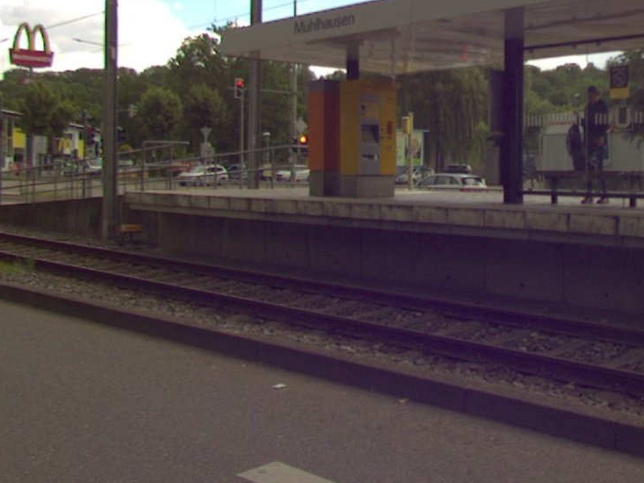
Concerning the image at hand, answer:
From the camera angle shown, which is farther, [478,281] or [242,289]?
[242,289]

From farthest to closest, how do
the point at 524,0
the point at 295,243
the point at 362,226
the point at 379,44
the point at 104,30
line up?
the point at 104,30 > the point at 295,243 > the point at 379,44 > the point at 362,226 > the point at 524,0

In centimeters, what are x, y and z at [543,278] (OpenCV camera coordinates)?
(259, 43, 1009)

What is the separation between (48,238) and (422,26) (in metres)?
12.6

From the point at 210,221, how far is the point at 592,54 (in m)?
7.12

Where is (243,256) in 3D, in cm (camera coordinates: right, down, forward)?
(-125, 23, 1505)

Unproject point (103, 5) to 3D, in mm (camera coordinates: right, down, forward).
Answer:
(-4491, -4806, 18790)

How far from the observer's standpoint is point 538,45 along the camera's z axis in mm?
12681

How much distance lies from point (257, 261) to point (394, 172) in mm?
2719

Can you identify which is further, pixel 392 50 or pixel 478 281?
pixel 392 50

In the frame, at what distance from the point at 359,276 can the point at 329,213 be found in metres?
1.17

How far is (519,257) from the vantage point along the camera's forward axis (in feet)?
34.0

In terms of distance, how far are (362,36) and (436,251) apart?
10.5 feet

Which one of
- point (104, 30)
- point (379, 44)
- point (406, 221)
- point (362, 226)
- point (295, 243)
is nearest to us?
point (406, 221)

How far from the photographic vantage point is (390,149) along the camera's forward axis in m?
15.0

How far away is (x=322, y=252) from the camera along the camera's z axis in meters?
13.3

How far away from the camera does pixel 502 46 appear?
1284 centimetres

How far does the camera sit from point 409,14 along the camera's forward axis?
11178 mm

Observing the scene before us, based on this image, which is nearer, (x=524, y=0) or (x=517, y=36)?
(x=524, y=0)

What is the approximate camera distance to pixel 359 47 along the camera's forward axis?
1330 cm

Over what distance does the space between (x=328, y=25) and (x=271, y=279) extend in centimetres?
359

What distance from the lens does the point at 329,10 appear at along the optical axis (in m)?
12.5

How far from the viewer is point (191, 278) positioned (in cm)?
1341
